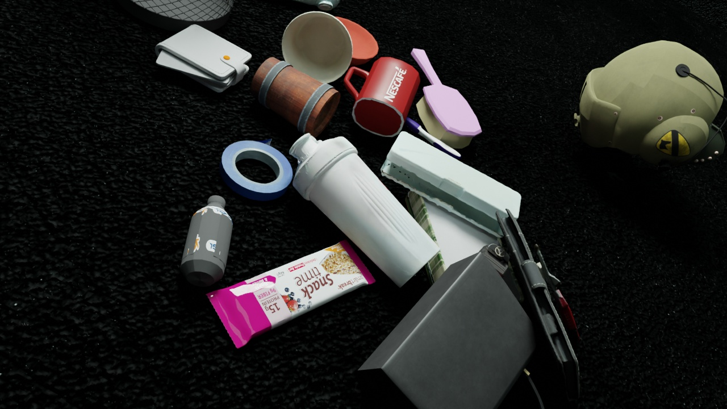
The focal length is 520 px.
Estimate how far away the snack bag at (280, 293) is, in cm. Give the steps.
Opposite edges: (222, 323), (359, 257)
Physical span parallel to the image plane ~ 17.5 cm
Span in the image = sqrt((359 - 222)**2 + (323 - 257)**2) = 152 px
Depth = focal length * physical span / span in the image = 520 * 17.5 / 152 = 59.9 cm
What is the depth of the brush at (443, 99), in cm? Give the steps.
Opposite edges: (411, 52), (480, 133)
Physical span parallel to the image plane ~ 19.5 cm
Span in the image = sqrt((480 - 411)**2 + (133 - 52)**2) = 106 px
Depth = focal length * physical span / span in the image = 520 * 19.5 / 106 = 95.7 cm
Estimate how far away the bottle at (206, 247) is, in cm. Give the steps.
Opposite edges: (218, 195), (198, 286)
Physical span parallel to the image plane ~ 10.3 cm
Span in the image = sqrt((218 - 198)**2 + (286 - 195)**2) = 93 px
Depth = focal length * physical span / span in the image = 520 * 10.3 / 93 = 57.6 cm
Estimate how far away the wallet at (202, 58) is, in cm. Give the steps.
Opposite edges: (159, 42), (240, 80)
Physical span parallel to the image plane ~ 13.2 cm
Span in the image = sqrt((240 - 159)**2 + (80 - 42)**2) = 89 px
Depth = focal length * physical span / span in the image = 520 * 13.2 / 89 = 77.1 cm
